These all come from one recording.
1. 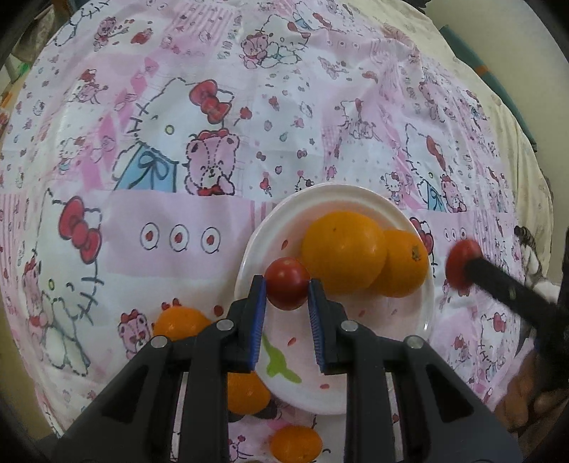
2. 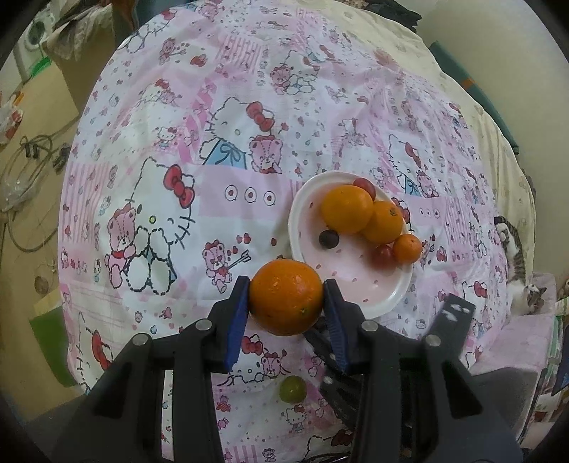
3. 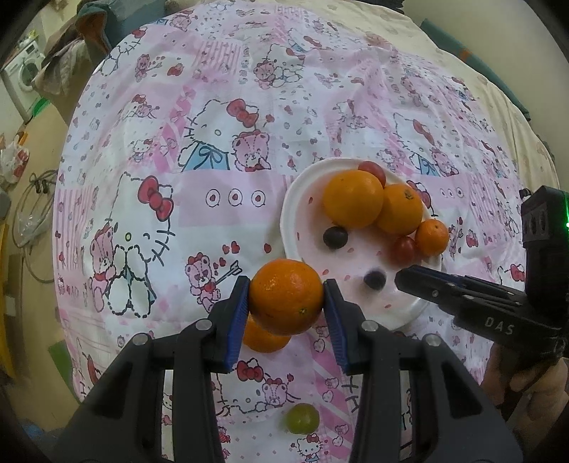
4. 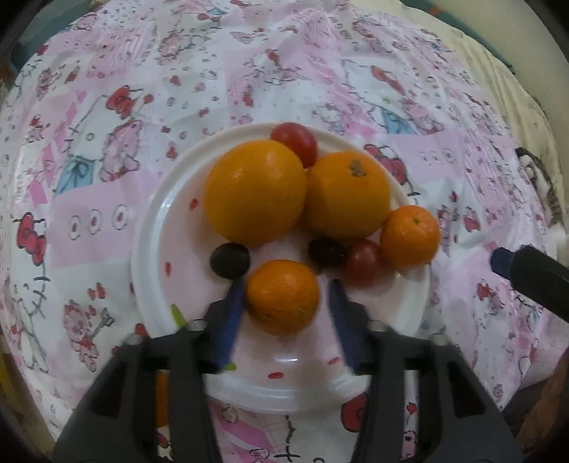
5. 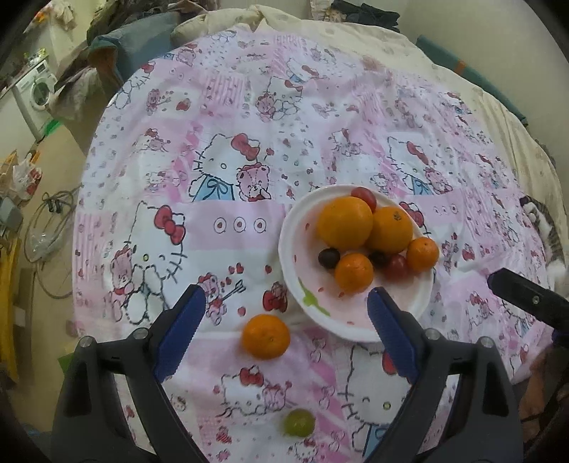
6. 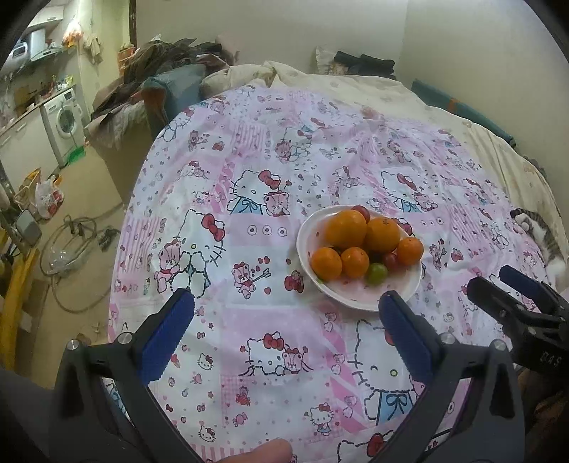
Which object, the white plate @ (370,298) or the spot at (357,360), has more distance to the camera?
white plate @ (370,298)
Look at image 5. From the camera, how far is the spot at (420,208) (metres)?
0.291
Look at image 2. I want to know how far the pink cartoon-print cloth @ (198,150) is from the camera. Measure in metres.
0.233
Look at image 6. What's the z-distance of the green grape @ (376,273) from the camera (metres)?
0.285
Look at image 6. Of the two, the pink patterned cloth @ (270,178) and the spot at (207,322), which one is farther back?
pink patterned cloth @ (270,178)
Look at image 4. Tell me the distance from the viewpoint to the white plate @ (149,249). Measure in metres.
0.112
